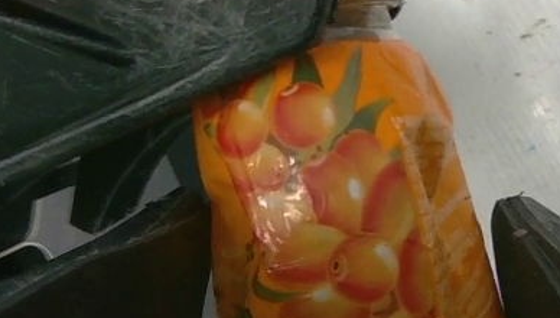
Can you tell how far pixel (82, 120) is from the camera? Roughly 0.112 m.
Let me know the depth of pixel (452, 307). Roughly 0.101 m.
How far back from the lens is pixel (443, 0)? Roughly 0.289 m.
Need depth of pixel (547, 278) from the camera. Roughly 0.102 m.
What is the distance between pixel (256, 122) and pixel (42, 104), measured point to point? Roughly 0.040 m.
